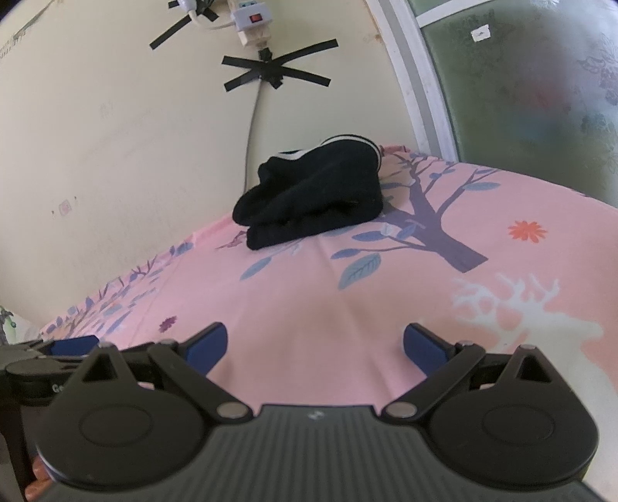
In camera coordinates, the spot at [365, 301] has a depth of 20.1 cm.
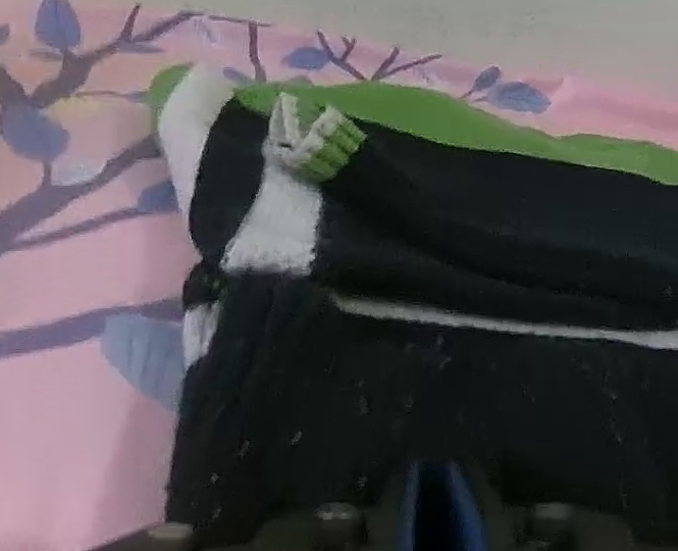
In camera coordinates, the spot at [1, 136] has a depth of 28.6 cm.
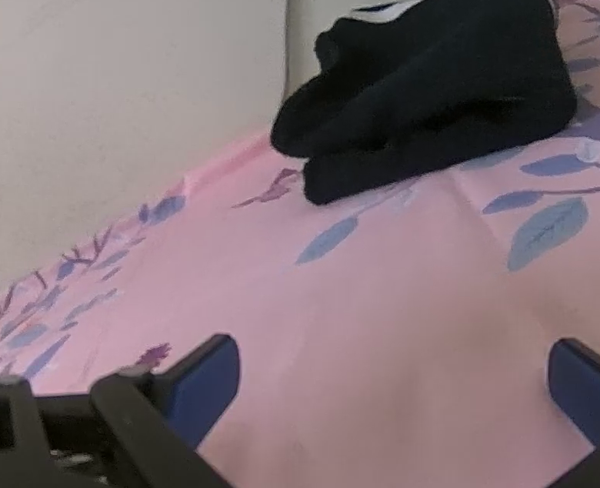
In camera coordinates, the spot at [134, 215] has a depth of 58.6 cm.
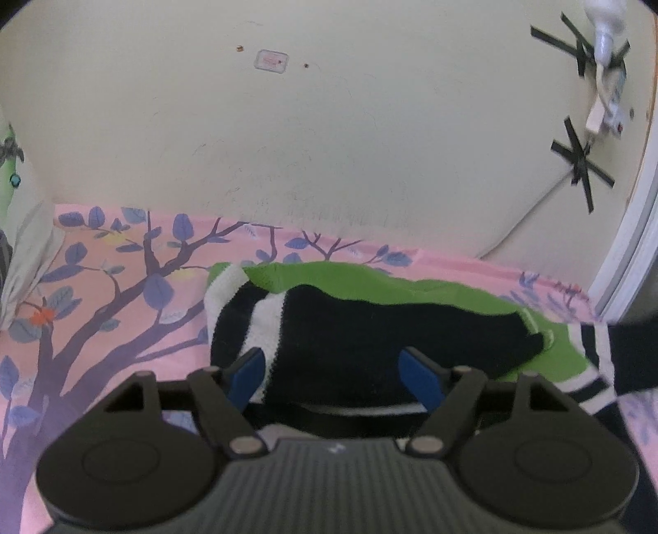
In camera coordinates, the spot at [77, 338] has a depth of 15.9 cm.
